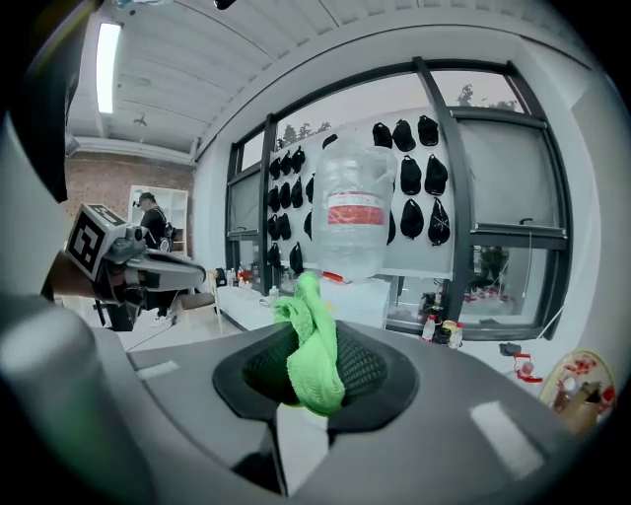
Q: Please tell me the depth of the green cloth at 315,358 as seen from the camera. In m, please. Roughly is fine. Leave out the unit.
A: 0.08
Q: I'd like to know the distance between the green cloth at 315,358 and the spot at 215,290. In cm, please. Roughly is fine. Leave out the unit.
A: 161
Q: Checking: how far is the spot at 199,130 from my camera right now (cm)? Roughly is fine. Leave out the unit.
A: 168
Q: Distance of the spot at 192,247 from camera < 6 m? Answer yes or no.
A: Yes
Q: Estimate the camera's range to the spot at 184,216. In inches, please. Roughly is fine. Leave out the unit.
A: 82
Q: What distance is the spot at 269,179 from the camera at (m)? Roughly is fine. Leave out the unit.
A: 1.48
